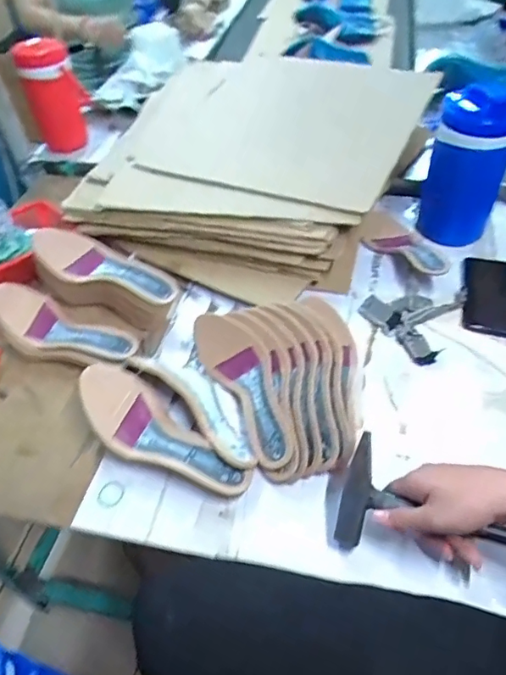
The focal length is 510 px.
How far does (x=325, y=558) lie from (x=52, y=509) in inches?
12.81

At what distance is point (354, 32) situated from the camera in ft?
6.118

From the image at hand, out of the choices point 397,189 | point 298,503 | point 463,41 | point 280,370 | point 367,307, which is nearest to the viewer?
point 298,503

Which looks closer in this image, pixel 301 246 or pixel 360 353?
pixel 360 353

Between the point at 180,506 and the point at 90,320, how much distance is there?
14.71 inches

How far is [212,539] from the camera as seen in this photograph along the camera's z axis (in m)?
0.577

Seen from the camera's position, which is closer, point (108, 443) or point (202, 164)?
point (108, 443)

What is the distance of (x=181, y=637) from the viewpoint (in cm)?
48.0

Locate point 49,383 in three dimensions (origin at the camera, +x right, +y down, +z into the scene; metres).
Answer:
(-0.294, 0.067, 0.738)

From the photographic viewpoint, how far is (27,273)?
0.851 m

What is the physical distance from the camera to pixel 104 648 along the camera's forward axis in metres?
1.283

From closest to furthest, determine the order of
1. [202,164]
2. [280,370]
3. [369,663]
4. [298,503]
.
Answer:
[369,663], [298,503], [280,370], [202,164]

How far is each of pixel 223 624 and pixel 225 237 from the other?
0.571 metres

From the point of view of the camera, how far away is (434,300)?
81.9 centimetres

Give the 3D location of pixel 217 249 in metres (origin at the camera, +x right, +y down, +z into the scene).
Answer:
(-0.060, -0.148, 0.864)

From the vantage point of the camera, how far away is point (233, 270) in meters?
0.881

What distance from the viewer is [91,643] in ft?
4.210

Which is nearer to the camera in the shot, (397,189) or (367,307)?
(367,307)

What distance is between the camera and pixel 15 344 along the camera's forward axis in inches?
30.31

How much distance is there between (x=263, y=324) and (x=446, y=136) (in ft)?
1.447

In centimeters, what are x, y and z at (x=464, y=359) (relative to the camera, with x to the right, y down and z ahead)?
(29.7, 3.0, 72.3)

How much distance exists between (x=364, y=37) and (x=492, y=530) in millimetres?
1807

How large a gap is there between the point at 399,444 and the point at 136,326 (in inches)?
17.14
